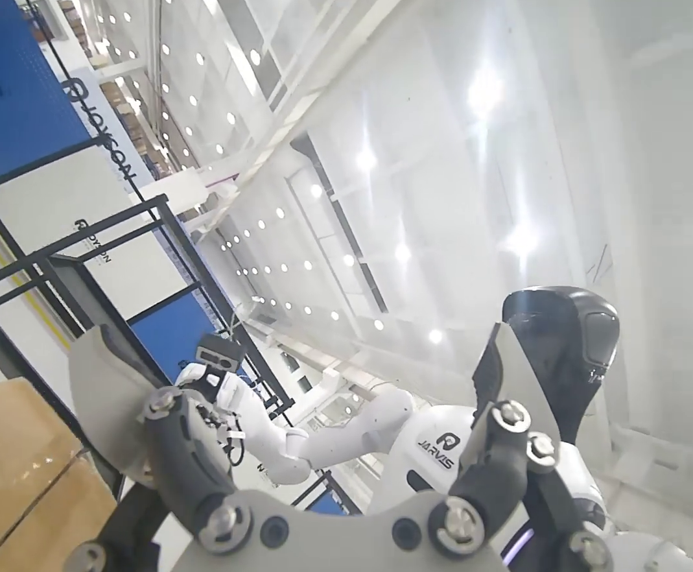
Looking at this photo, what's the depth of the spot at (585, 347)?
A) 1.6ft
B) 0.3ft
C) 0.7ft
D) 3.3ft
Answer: A
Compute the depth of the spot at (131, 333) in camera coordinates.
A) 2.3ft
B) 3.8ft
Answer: B
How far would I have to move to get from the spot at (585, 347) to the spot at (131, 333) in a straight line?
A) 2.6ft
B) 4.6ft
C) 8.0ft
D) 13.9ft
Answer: B
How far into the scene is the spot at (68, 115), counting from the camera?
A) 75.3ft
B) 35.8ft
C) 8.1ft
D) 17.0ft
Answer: C
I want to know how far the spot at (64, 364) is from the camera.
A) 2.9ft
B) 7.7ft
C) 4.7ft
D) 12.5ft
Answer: B
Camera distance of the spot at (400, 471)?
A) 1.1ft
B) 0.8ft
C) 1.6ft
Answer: C
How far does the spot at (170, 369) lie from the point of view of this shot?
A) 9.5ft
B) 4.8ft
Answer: A
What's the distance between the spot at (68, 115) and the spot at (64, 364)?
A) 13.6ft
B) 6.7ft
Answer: B
